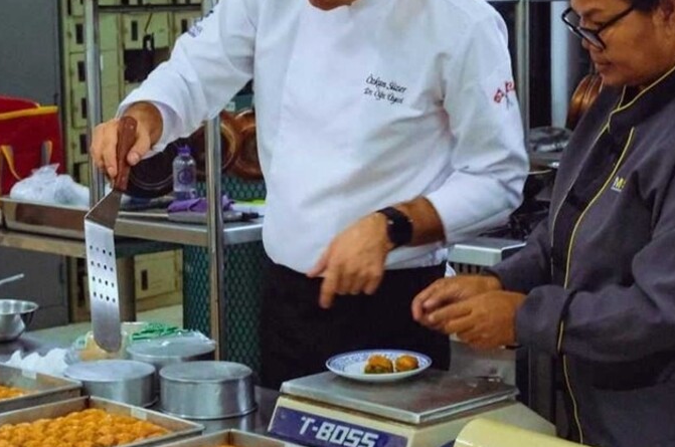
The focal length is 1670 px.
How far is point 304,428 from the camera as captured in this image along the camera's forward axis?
2.47 m

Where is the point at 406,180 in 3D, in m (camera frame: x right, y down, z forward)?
(0.12, -0.08, 2.89)

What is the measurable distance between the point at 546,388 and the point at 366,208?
1242mm

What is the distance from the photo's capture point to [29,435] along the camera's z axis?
253 centimetres

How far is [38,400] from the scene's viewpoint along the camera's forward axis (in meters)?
2.73

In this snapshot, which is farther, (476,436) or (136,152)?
(136,152)

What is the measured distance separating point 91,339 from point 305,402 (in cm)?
73

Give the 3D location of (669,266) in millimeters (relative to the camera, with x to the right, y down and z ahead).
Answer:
(433, 56, 2182)

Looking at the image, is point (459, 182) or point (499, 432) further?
point (459, 182)

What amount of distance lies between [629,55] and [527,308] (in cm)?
38

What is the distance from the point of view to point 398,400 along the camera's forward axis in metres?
2.43

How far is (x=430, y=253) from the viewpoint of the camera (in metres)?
2.96

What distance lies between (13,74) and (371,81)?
5.09m

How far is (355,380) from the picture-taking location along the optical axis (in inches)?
100

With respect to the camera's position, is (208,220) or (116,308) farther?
(208,220)

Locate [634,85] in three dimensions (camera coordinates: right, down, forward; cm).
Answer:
(42, -19, 236)

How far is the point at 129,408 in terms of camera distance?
105 inches

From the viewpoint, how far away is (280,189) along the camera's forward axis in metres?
2.97

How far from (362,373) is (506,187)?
46cm

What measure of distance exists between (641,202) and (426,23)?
2.28ft

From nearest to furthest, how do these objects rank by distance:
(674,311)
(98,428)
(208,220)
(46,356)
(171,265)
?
(674,311) → (98,428) → (46,356) → (208,220) → (171,265)

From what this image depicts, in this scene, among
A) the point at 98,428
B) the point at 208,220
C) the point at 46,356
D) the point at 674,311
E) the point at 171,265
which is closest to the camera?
the point at 674,311

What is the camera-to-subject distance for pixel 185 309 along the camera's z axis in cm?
527
